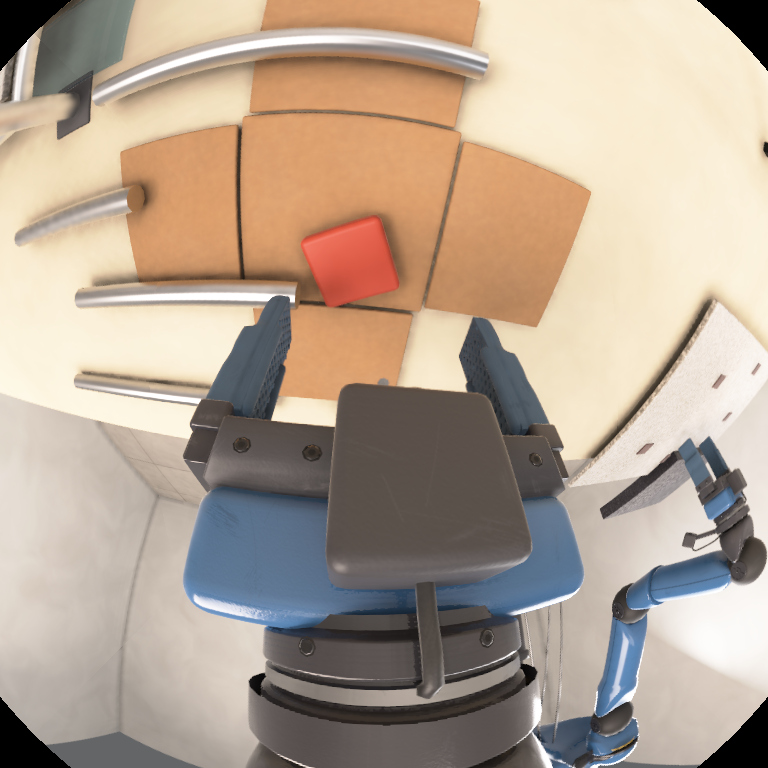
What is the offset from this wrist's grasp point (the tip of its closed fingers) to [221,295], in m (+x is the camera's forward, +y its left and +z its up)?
(0.003, 0.098, 0.024)

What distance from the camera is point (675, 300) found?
7.12 inches

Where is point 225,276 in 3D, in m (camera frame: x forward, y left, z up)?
(0.167, 0.103, 0.070)

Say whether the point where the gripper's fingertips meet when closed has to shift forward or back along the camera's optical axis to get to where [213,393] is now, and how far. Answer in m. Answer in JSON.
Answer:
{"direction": "back", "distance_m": 0.068}

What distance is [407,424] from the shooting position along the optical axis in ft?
0.167

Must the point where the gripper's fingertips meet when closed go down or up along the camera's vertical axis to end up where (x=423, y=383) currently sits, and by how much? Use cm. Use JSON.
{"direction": "down", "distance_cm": 3.0}

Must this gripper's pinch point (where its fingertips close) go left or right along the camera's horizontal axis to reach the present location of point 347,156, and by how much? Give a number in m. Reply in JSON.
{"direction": "left", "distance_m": 0.018}

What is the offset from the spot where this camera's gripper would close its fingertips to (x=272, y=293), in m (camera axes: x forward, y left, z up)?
(0.007, 0.064, 0.023)

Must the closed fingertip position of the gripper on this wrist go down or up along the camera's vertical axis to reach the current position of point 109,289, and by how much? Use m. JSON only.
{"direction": "up", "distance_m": 0.039}

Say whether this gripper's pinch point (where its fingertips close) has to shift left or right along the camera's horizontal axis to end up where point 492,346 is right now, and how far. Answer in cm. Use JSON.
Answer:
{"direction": "right", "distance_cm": 5.3}

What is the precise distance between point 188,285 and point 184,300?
0.033 feet

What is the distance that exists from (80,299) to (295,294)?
0.190 metres

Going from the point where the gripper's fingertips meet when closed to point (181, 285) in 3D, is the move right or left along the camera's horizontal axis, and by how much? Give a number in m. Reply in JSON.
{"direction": "left", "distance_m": 0.129}

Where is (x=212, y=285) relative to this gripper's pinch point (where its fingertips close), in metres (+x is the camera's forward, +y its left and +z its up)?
(0.002, 0.105, 0.031)

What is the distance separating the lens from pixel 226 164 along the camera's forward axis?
4.65 inches

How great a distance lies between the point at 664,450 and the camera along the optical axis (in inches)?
13.74

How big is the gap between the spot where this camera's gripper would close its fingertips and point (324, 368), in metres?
0.084

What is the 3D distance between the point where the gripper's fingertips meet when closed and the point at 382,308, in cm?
4.7

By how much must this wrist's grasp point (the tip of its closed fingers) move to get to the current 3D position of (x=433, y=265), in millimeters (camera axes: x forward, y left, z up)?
(21, -33, 44)
